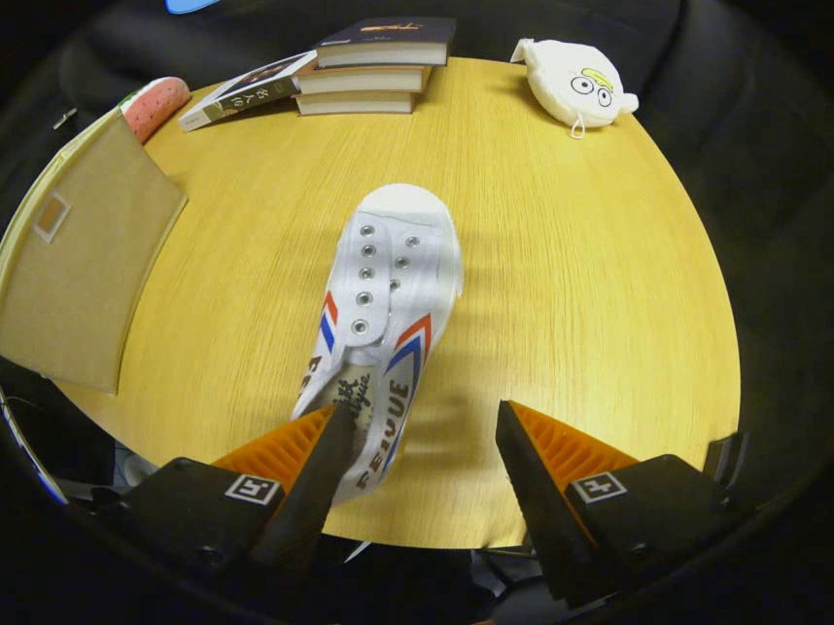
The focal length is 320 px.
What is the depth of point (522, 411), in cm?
13.2
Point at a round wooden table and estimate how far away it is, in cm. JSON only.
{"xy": [575, 314], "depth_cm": 23.6}
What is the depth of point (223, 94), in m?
0.343
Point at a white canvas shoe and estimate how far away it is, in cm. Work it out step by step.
Location: (384, 304)
Endpoints: (319, 323), (424, 365)
Size in pixels = sqrt((424 - 319)^2 + (365 - 323)^2) = 113 px
Real size ≈ 6.7 cm
Distance = focal length * real size / size in pixels = 320 * 6.7 / 113 = 19.0 cm
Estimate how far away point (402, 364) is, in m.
0.174
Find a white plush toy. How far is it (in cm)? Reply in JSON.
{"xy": [580, 86], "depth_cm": 29.0}
